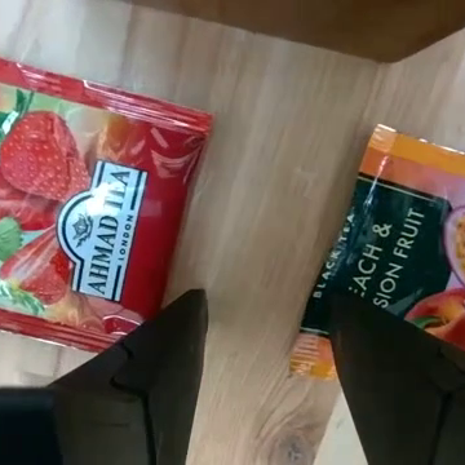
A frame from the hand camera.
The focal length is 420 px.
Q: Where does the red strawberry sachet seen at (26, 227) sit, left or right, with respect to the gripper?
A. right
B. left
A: B
